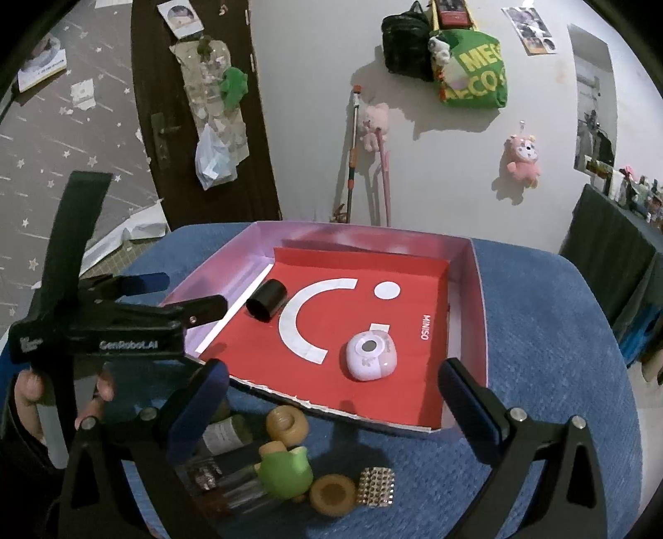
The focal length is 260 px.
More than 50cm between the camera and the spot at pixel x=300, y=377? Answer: no
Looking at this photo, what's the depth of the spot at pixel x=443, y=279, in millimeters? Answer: 310mm
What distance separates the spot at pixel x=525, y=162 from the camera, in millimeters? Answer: 798mm
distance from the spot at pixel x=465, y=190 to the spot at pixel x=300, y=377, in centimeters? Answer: 127.7cm
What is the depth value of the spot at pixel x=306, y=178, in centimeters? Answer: 144.8cm
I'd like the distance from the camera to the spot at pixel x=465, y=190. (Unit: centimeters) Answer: 111.1cm
